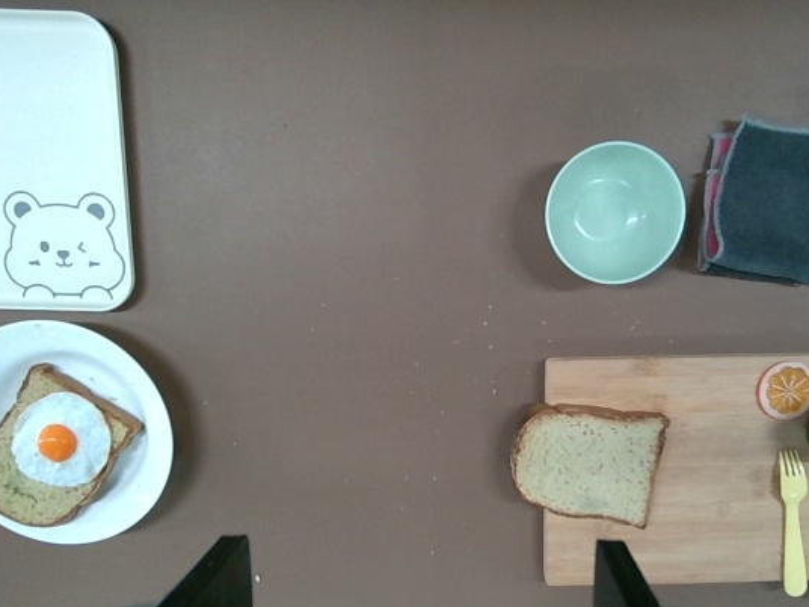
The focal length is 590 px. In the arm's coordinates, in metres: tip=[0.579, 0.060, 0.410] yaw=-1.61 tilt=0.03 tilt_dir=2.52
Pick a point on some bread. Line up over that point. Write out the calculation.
Bread: pixel (581, 459)
Where the gripper would land: (459, 340)
Offset right in the image ≈ 0.116 m
Offset up in the image ≈ -0.113 m
Image right, in the arm's axes = (cos(yaw), sin(yaw)) = (cos(-1.61), sin(-1.61)) = (-0.039, -0.999)
Image up, in the arm's axes = (-sin(yaw), cos(yaw)) = (0.999, -0.039)
Move = offset right * image right + offset up * image up = 0.116 * (-0.039, -0.999) + (-0.113) * (0.999, -0.039) = (-0.117, -0.111) m
Target = tip + move = (0.579, 0.060) + (-0.117, -0.111) = (0.462, -0.051) m
Distance to move = sqrt((-0.117)^2 + (-0.111)^2) = 0.161 m
Lined up before the move (within 0.02 m)? 0.161 >= 0.02, so no
